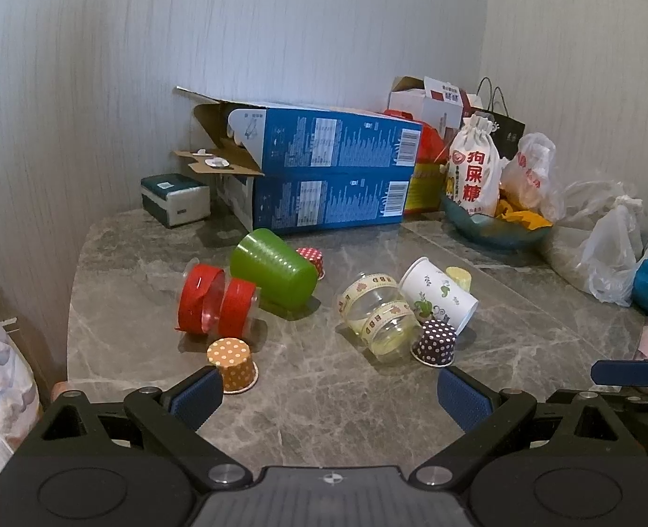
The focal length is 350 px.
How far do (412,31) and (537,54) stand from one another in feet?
1.320

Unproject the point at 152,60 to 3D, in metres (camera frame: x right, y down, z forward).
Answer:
(-0.319, -0.386, 0.520)

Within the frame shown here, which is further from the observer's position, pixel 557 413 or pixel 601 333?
pixel 601 333

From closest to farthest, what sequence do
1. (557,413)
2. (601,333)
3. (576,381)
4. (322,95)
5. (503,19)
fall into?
1. (557,413)
2. (576,381)
3. (601,333)
4. (322,95)
5. (503,19)

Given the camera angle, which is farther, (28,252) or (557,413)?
(28,252)

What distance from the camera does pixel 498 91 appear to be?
0.919 m

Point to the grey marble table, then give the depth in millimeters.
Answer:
[330, 407], 269 millimeters

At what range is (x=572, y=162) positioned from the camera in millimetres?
783

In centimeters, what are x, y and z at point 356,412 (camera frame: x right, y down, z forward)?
(2.7, 12.0, 26.5)

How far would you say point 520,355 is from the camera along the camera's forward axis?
1.135 ft

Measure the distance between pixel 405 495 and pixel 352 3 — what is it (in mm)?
898

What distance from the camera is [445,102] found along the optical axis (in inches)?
31.02

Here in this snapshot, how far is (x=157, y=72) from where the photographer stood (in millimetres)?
537

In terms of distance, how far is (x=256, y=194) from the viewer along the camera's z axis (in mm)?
502

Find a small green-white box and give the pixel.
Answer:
(174, 200)

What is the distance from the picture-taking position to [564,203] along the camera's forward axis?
0.560m

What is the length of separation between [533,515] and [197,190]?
0.599m

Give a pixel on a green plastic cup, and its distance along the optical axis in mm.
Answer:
(273,268), 362 mm

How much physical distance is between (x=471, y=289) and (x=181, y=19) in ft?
2.287

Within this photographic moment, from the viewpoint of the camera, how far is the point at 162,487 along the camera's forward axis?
0.049 meters

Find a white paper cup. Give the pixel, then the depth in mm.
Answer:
(437,292), 349 mm
